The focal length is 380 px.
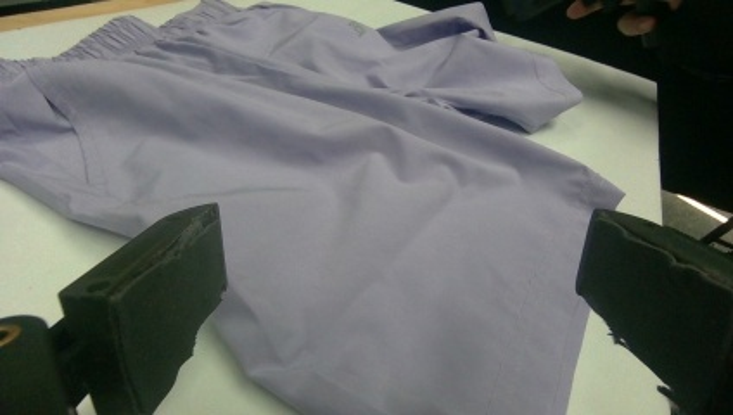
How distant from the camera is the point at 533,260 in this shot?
199mm

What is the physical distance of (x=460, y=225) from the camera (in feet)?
0.69

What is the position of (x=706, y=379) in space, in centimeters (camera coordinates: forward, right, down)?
(6.1, 5.6, 2.8)

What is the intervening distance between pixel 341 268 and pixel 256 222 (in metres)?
0.05

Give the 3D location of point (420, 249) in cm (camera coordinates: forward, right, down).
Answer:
(19.3, 2.8, 2.1)

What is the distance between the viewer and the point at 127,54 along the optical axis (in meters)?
0.30

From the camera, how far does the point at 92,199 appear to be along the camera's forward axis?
0.18m

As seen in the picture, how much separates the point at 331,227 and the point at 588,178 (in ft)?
0.59

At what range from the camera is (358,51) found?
0.35 metres

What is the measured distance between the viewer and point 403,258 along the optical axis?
187 mm

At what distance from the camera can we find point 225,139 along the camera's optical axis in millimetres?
233

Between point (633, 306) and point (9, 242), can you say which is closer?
point (633, 306)

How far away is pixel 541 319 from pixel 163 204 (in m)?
0.19

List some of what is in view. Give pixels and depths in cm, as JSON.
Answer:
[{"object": "shorts", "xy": [346, 199], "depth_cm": 21.4}]

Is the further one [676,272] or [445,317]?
[445,317]

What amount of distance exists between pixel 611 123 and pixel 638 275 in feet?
1.07

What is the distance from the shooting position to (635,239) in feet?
0.24

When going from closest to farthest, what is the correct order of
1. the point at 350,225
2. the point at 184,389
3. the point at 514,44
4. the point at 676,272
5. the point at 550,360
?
1. the point at 676,272
2. the point at 184,389
3. the point at 550,360
4. the point at 350,225
5. the point at 514,44
